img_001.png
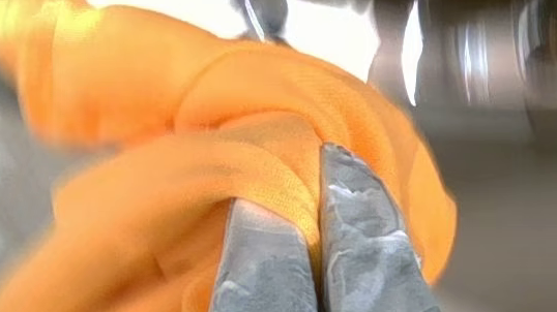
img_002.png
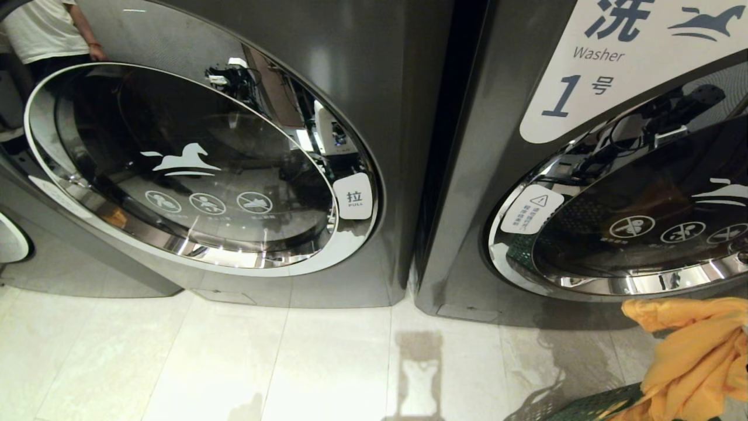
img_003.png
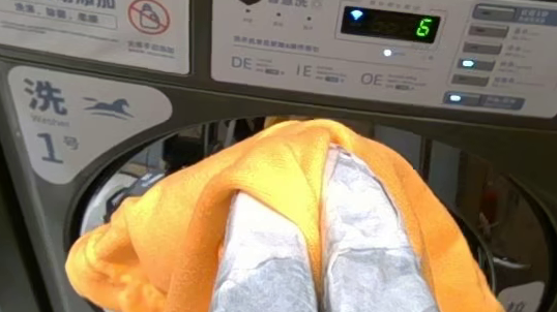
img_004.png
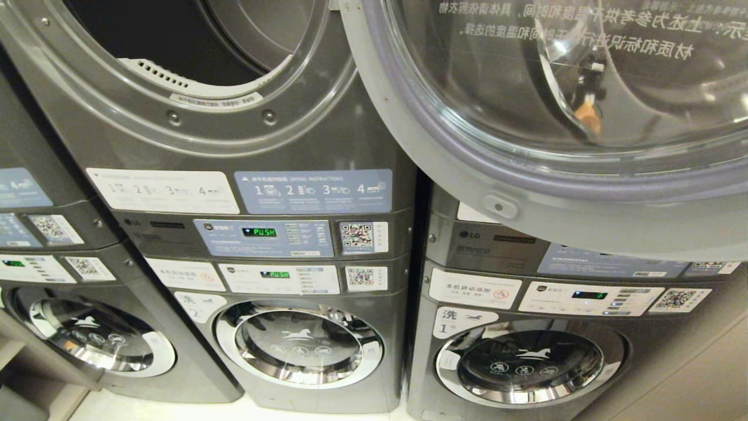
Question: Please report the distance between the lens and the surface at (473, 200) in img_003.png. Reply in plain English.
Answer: It's roughly 657 millimetres from the lens.

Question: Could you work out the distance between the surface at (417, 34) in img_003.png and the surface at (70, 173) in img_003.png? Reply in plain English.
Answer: Close to 366 millimetres.

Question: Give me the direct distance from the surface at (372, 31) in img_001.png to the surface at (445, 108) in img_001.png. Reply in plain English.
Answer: approx 67 millimetres

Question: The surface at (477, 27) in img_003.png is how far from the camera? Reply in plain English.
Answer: About 503 millimetres from the camera.

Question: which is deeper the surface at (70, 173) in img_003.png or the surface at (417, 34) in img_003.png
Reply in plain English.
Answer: I think the surface at (70, 173) in img_003.png.

